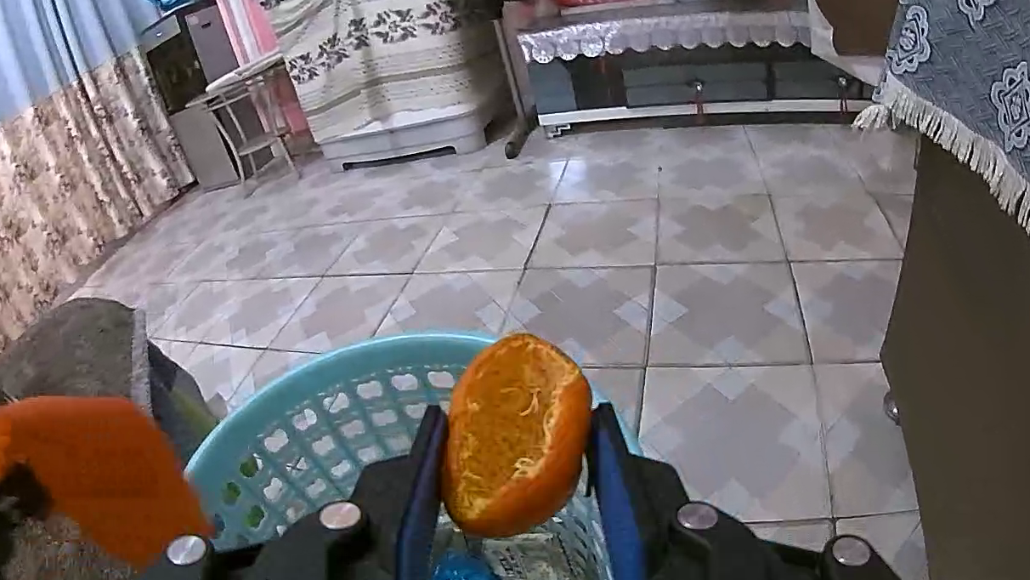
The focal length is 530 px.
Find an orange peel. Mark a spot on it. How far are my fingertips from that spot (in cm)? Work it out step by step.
Where the fingertips would meet: at (520, 424), depth ≈ 12.9 cm
Orange peel: at (514, 438), depth ≈ 10.2 cm
Ahead = object depth - fingertip depth = 10.2 - 12.9 = -2.7 cm
Right of the fingertips ≈ -0.1 cm
Down from the fingertips ≈ -0.5 cm
Total distance = sqrt(ahead^2 + right^2 + down^2) = sqrt((-2.7)^2 + (-0.1)^2 + (-0.5)^2) = 2.7 cm
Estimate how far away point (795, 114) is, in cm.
156.6
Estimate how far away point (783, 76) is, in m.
1.52
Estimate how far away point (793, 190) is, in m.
1.25
